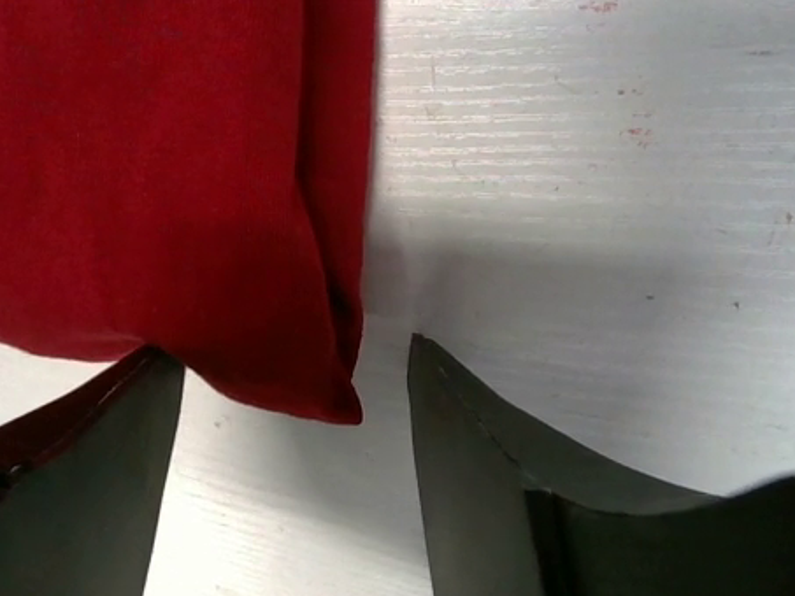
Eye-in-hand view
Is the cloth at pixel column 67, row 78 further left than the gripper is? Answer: Yes
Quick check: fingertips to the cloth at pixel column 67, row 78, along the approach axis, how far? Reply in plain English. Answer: Depth-wise, along the approach, the cloth at pixel column 67, row 78 lies in front of the fingers by 42 mm.
